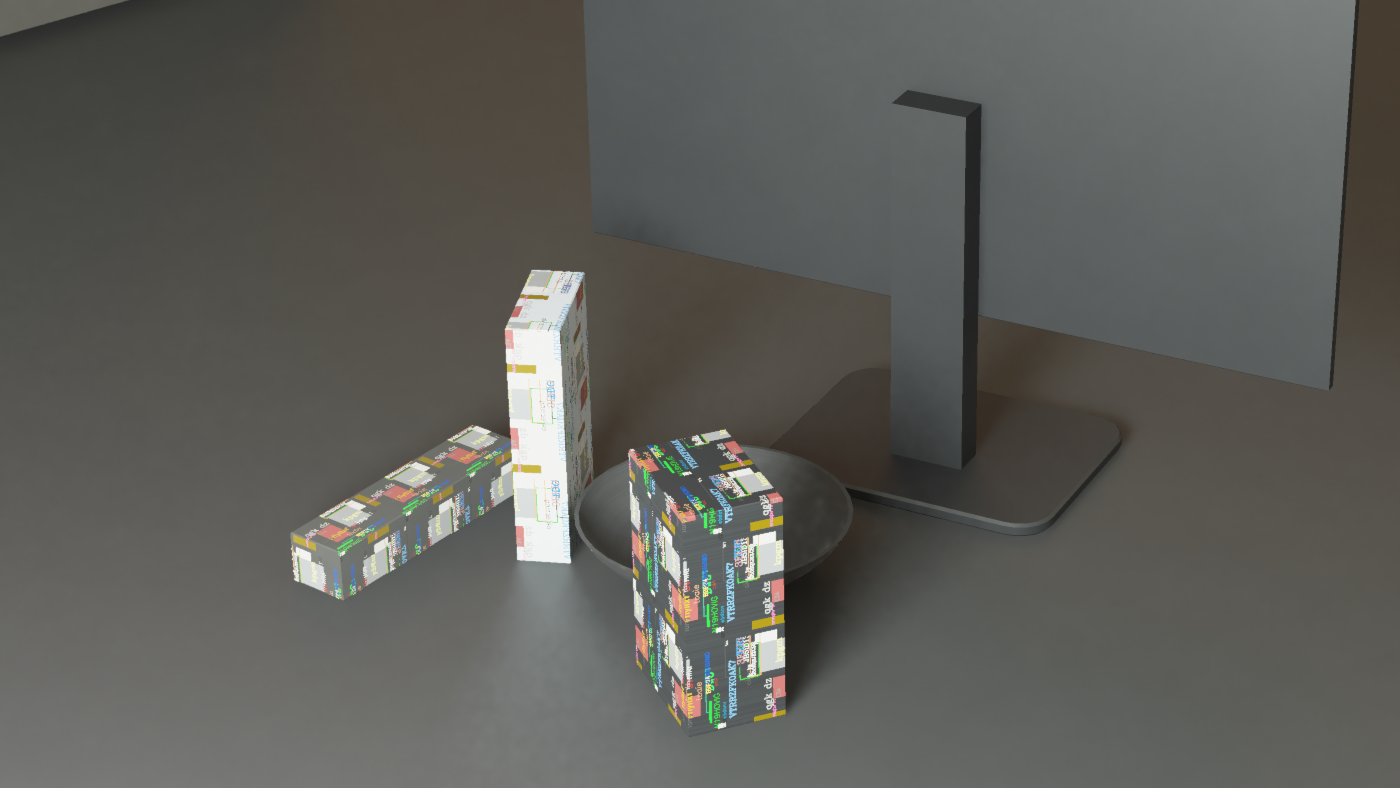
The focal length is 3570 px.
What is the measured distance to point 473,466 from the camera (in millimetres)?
2471

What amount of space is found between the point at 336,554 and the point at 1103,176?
0.569 m

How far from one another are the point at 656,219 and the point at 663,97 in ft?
0.321

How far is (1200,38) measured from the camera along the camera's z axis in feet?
7.545

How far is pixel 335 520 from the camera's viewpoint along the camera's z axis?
7.905 ft

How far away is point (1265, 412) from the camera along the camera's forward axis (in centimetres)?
259.2

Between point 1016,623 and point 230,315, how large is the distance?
74.1cm

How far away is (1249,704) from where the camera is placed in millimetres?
2255

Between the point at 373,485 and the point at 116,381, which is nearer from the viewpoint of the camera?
the point at 373,485

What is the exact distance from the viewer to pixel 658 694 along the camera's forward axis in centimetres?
228.1

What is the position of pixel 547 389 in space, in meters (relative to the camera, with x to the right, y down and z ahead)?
(-0.101, -0.003, 2.364)

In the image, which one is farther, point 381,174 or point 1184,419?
point 381,174

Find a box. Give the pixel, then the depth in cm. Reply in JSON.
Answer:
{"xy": [708, 581], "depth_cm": 218.9}

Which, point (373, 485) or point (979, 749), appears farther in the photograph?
point (373, 485)

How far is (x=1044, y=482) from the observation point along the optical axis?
2489mm

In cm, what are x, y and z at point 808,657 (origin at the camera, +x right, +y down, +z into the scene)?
(7.0, 17.1, 231.6)

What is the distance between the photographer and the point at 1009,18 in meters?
2.362

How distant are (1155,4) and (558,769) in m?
0.624
